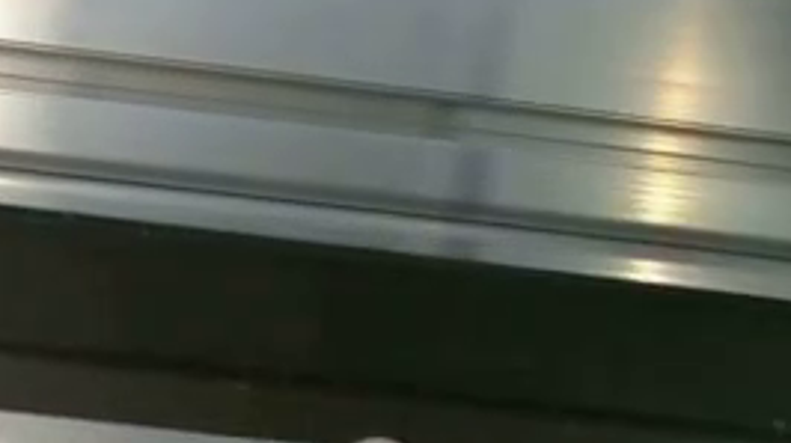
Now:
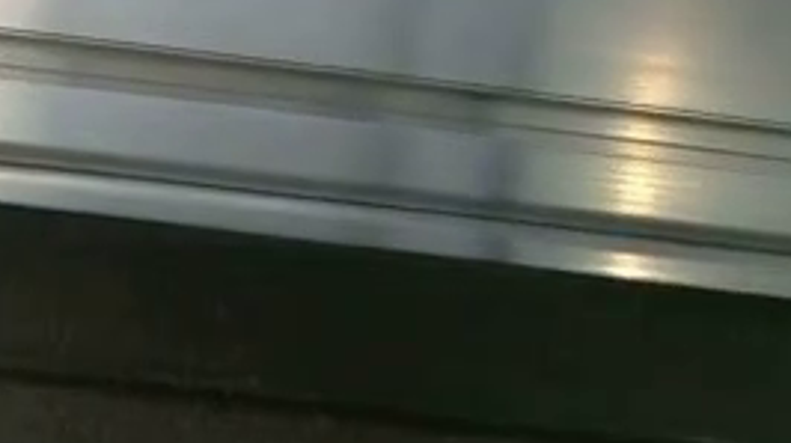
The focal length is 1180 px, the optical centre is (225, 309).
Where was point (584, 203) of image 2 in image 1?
out of view
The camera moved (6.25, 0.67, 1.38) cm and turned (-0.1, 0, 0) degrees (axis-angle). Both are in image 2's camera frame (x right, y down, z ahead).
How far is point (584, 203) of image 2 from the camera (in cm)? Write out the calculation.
Match in image 1: out of view, so can't triangulate
Depth by eye ≈ 22.8 cm
